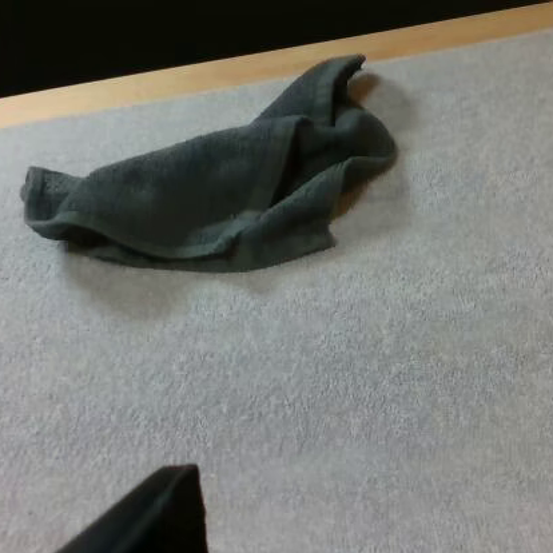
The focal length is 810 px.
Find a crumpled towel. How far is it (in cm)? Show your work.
Location: (209, 195)
Edge pixels: (67, 248), (387, 132)
Span in pixels = √((387 − 67)² + (248 − 132)²) = 340 px
Actual span ≈ 22.1 cm
Depth = focal length × actual span ÷ span in pixels = 810 × 22.1 ÷ 340 = 52.6 cm
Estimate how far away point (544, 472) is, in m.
0.359
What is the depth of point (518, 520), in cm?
34.4
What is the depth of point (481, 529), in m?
0.342
